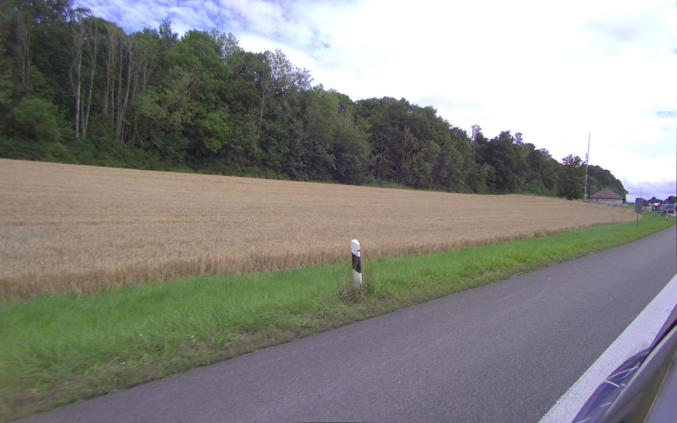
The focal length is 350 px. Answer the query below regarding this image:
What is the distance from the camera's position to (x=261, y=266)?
1079 centimetres

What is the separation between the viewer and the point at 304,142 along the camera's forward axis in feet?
241

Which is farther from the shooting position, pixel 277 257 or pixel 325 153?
pixel 325 153

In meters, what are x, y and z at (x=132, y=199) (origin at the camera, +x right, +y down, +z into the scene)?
(-11.46, -0.44, 19.89)

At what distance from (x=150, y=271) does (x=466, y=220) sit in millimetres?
25680

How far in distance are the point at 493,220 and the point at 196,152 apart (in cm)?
4869

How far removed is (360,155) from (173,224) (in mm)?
67407

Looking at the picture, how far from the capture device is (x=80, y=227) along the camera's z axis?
1215cm

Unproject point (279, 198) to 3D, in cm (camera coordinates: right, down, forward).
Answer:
(-477, -72, 3060)

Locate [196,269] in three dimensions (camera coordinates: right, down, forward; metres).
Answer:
(-3.74, 1.63, 9.55)

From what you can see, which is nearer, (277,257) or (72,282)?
(72,282)

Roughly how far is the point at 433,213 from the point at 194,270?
26.2 m

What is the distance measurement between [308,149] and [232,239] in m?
63.6

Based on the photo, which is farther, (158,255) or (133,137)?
(133,137)

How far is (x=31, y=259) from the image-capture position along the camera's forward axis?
26.3ft

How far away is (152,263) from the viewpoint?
8.76m

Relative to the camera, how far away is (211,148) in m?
57.4

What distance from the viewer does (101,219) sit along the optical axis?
44.6 feet

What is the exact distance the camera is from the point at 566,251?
37.9 ft

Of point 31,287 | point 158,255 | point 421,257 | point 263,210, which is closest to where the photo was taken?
point 31,287

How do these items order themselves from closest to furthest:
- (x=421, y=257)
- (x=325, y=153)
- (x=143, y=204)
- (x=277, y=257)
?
(x=277, y=257), (x=421, y=257), (x=143, y=204), (x=325, y=153)

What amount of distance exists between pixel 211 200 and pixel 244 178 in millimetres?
33755

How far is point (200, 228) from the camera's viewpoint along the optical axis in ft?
46.1
